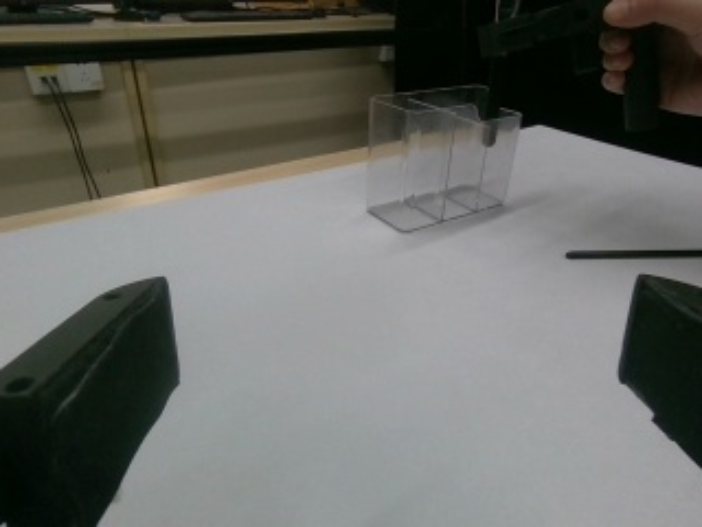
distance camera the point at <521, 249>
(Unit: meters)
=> 0.379 meters
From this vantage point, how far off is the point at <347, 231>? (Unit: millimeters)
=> 399 millimeters
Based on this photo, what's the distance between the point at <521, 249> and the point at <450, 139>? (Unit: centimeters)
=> 10.3 centimeters
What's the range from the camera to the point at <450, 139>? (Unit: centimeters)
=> 37.6 centimeters
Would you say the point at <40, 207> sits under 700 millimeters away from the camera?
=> no
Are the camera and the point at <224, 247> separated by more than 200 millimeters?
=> yes
